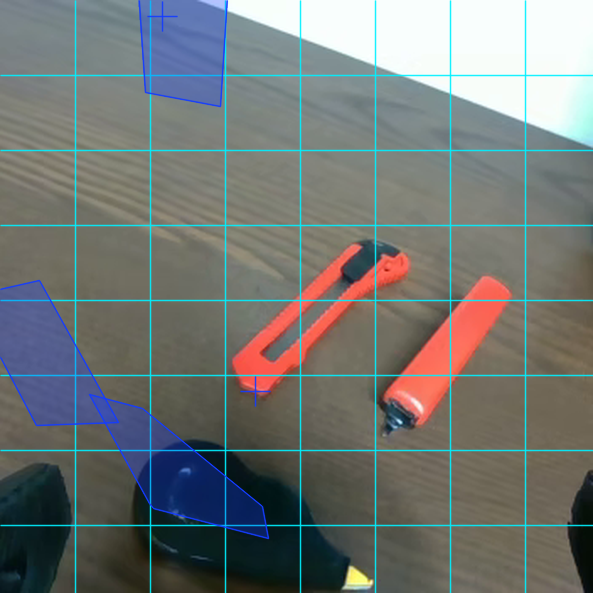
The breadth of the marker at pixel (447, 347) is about 2.2 cm.
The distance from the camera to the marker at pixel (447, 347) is 27.0 cm.
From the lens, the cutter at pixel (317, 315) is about 29.4 cm away.
